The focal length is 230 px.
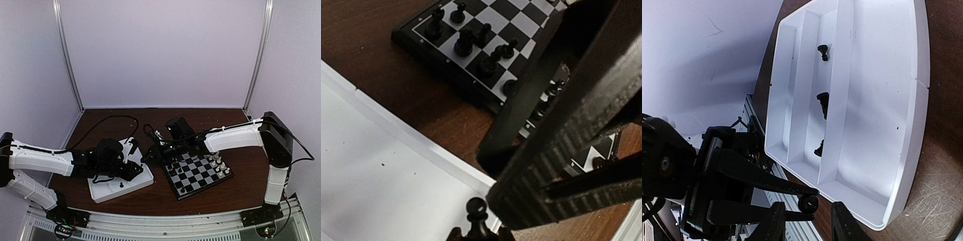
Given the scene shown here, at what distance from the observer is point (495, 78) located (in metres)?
0.214

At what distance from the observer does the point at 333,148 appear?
0.507 ft

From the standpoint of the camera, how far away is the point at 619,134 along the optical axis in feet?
0.859

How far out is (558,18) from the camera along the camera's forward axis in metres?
0.091

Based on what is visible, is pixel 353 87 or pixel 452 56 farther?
pixel 452 56

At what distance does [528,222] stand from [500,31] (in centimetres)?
21.8

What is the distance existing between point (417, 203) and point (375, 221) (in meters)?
0.037

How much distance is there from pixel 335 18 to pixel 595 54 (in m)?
0.247

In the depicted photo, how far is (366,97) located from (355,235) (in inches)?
4.11

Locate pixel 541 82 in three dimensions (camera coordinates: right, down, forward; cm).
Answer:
(2.5, -1.6, 9.0)

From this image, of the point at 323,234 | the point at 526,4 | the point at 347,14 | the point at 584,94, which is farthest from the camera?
the point at 526,4

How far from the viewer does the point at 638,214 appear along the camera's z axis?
255 millimetres

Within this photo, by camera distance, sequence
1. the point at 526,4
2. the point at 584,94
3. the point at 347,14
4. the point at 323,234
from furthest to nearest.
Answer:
1. the point at 526,4
2. the point at 347,14
3. the point at 323,234
4. the point at 584,94

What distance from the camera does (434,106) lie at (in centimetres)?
20.2

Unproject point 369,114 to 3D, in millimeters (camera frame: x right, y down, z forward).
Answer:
(-91, -5, 171)

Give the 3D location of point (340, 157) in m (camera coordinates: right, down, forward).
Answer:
(-0.111, 0.029, 0.155)

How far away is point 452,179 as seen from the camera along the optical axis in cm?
18.3

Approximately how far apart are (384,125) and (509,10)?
19.7 cm

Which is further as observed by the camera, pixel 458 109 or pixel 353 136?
pixel 458 109

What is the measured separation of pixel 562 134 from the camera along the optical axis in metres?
0.050

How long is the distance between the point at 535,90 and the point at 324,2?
251 millimetres

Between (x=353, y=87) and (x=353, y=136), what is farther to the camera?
(x=353, y=136)

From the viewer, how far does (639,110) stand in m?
0.087
